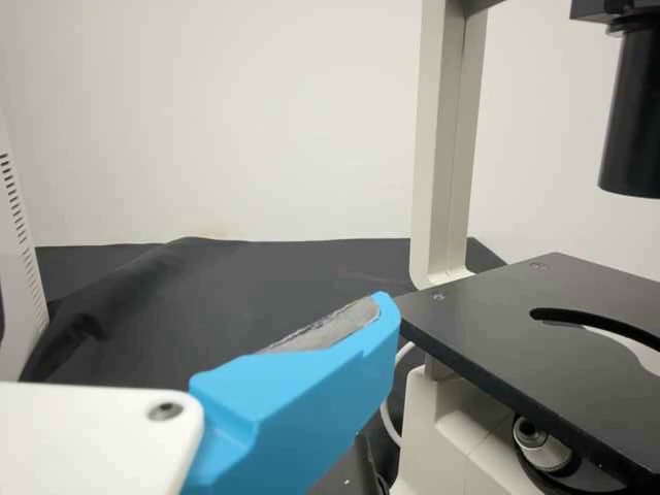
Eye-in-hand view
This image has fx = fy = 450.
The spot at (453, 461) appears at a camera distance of 30.8 cm.
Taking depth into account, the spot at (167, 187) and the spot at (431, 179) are 61.8 cm apart.
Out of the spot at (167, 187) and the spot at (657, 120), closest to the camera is the spot at (657, 120).
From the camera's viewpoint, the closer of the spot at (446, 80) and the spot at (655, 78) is the spot at (655, 78).
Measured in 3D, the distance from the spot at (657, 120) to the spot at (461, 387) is 21.1 cm.
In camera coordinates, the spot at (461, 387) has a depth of 33.4 cm.
